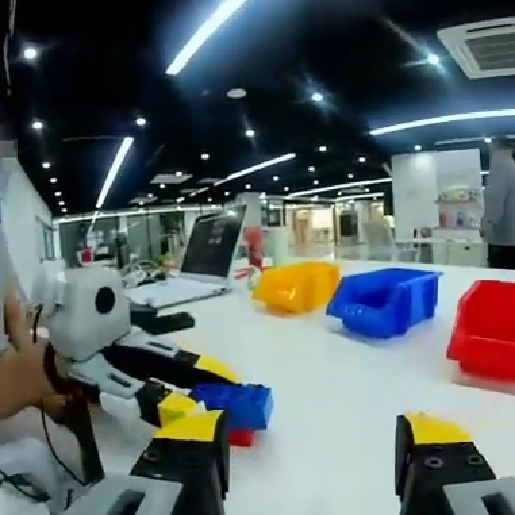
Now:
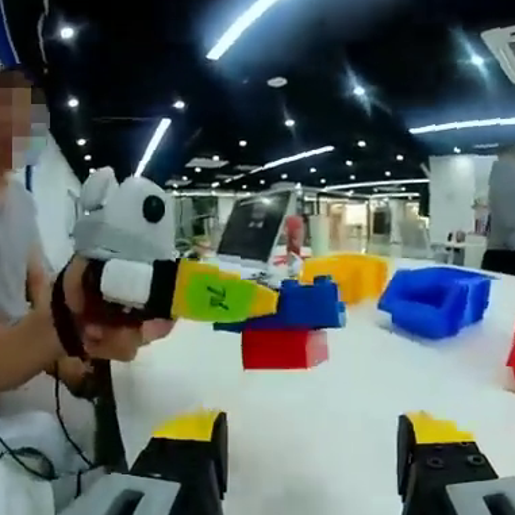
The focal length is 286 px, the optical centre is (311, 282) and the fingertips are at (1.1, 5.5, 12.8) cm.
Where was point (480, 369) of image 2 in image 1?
[428, 365]
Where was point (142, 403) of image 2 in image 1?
[118, 425]
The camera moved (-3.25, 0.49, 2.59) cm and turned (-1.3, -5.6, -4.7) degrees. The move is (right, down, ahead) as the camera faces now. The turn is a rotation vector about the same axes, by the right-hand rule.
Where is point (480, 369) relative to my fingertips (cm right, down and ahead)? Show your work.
Match in image 1: (428, 365)
Lens distortion: too large to triangulate
Depth: about 26.7 cm
Right of the camera: about 18.9 cm
Down from the camera: about 9.7 cm
From the fingertips = (right, down, depth) - fingertips = (18.9, 9.7, 26.7) - (1.1, 5.5, 12.8) = (17.8, 4.2, 13.9) cm
Between the fingers? no
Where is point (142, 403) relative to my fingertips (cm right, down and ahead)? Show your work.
Match in image 1: (118, 425)
Lens distortion: too large to triangulate
Depth: about 20.1 cm
Right of the camera: about -14.7 cm
Down from the camera: about 10.6 cm
From the fingertips = (right, down, depth) - fingertips = (-14.7, 10.6, 20.1) - (1.1, 5.5, 12.8) = (-15.8, 5.1, 7.3) cm
Between the fingers? no
